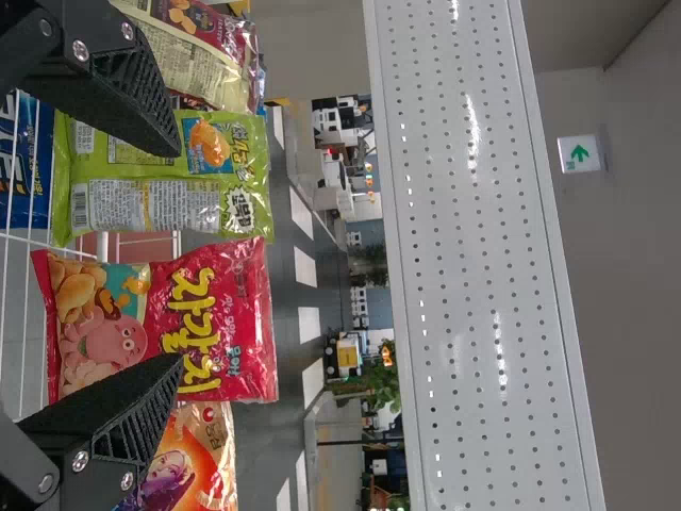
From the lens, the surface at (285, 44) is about 2.029 m away.
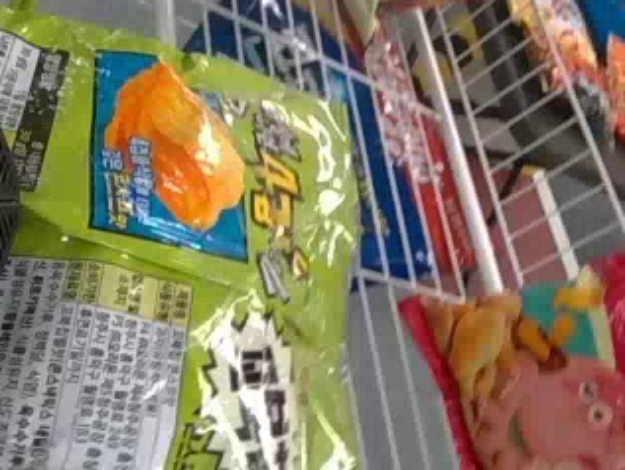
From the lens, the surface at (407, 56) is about 0.608 m away.
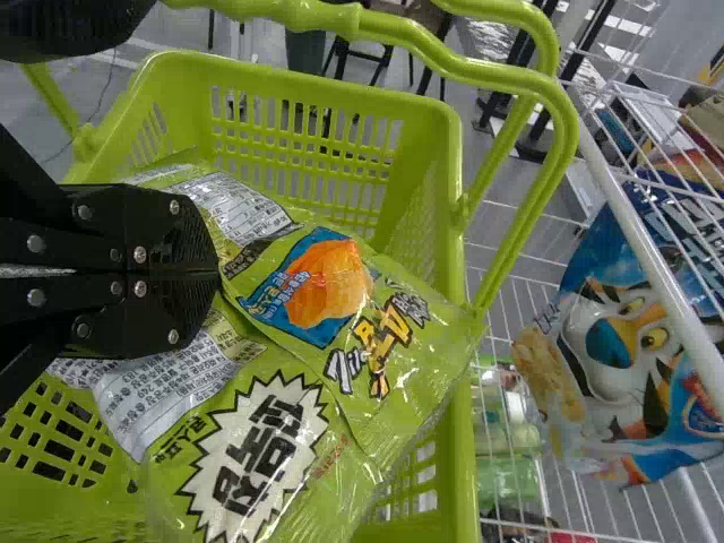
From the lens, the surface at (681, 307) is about 0.230 m away.
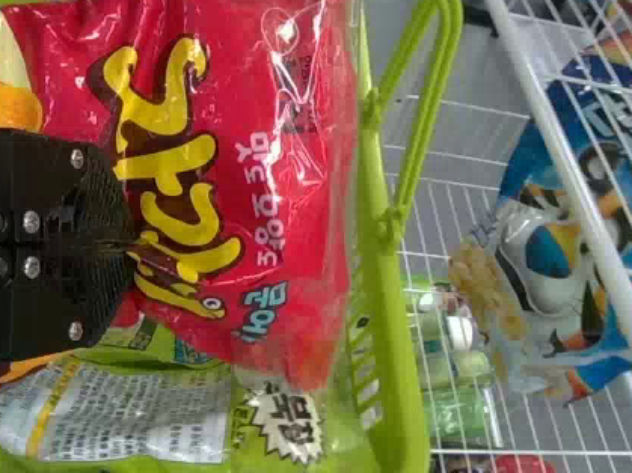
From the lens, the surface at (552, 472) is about 0.585 m away.
